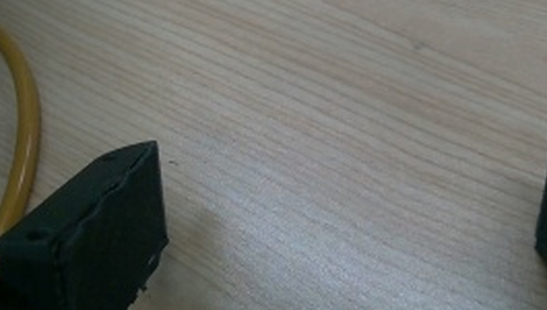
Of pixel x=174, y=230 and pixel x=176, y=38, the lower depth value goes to pixel x=174, y=230.
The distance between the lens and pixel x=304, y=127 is 12.2 cm.
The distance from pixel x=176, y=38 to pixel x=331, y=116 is 5.8 cm.
